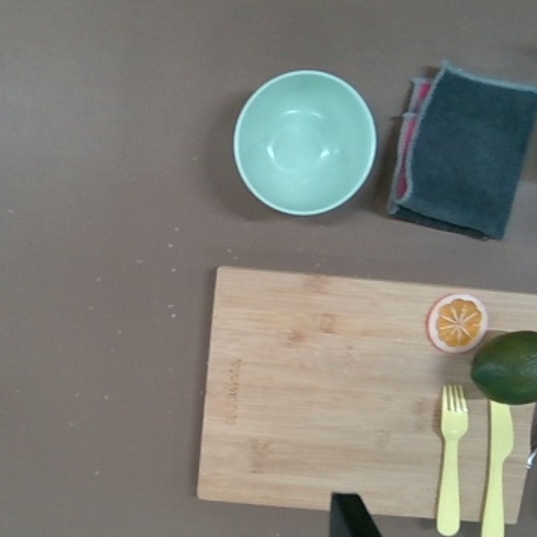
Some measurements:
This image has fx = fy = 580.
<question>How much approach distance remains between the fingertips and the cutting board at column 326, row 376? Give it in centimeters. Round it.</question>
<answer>Around 39 cm forward.</answer>
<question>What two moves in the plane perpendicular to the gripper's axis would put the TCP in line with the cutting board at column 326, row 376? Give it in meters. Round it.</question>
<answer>It's 0.13 m to the right and 0.06 m down in the gripper's frame.</answer>
